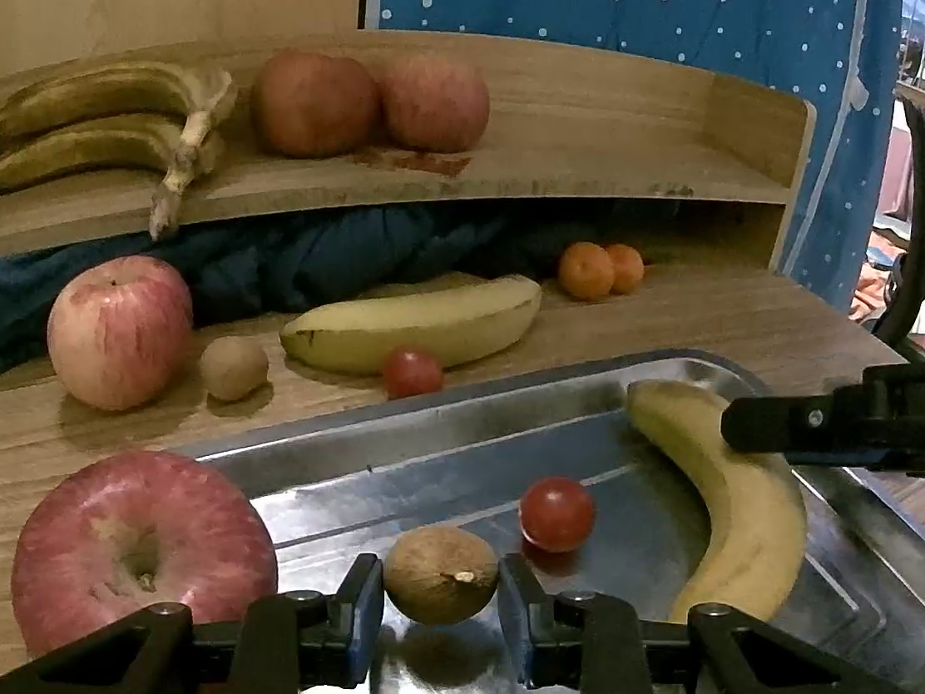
Query: Moving a pointer leftward across the image, is the kiwi reached after the apple? Answer in JSON.
Result: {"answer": "no"}
Query: In a 1x2 grid whose cells are indexed by decreasing x, which cell contains the apple, column 1 or column 0? Answer in JSON.
Result: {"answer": "column 1"}
Query: If the camera may only move in a straight line, which of the apple or the grape at pixel 555,513 is the shorter trip to bump? Answer in JSON.
Result: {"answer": "the apple"}
Query: With only the camera's flash lighting them and equally reflective surfaces, which should I tell someone will look brighter, the grape at pixel 555,513 or the apple? Answer in JSON.
Result: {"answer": "the apple"}
Query: Facing the lens head-on, would the metal tray at pixel 917,597 be off to your right or left? Answer in JSON.
Result: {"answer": "left"}
